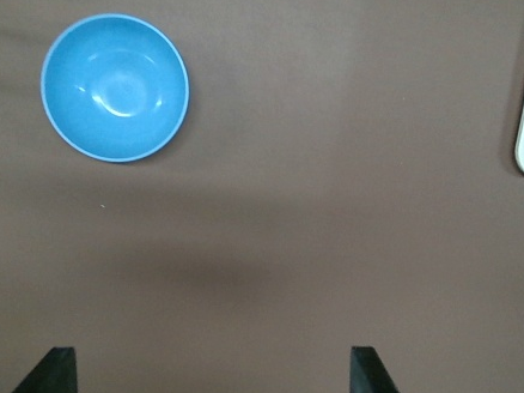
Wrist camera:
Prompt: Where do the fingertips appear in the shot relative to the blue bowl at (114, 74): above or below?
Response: Below.

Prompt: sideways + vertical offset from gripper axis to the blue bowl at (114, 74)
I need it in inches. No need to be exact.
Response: 5 inches to the left, then 6 inches up.

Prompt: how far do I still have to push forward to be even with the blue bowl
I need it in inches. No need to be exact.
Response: 12 inches.

